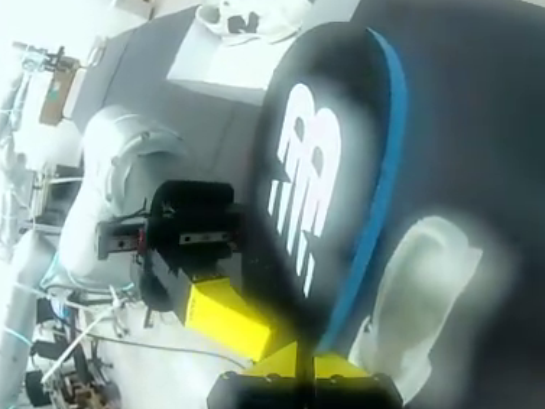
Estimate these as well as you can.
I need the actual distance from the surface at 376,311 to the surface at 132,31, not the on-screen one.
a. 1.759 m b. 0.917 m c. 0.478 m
a. 1.759 m
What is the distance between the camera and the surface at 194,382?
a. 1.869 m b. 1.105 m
a. 1.869 m
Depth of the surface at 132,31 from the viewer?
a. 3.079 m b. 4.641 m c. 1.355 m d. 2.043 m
c. 1.355 m
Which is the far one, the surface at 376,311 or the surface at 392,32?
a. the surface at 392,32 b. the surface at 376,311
a. the surface at 392,32
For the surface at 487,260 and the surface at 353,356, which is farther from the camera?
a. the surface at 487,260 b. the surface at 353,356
b. the surface at 353,356
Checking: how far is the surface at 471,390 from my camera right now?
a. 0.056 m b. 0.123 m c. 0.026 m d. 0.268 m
d. 0.268 m
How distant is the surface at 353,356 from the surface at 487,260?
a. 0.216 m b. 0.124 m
a. 0.216 m
